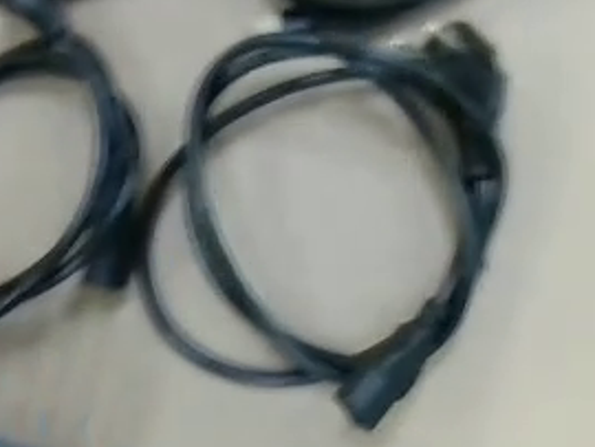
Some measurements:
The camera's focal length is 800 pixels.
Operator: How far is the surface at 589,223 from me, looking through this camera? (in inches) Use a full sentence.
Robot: From the viewpoint of this photo, the surface at 589,223 is 13.8 in away.
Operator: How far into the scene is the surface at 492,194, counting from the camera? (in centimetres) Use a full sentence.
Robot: From where the picture was taken, the surface at 492,194 is about 33.8 cm away.
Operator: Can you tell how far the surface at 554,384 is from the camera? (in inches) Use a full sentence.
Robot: The distance from the camera to the surface at 554,384 is 13.3 in.
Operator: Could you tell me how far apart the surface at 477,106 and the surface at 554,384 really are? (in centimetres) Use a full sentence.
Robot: A straight line from the surface at 477,106 to the surface at 554,384 would be 12.6 cm long.
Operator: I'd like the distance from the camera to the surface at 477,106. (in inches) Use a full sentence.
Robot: The surface at 477,106 has a depth from the camera of 13.1 in.
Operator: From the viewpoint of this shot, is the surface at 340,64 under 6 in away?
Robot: No.
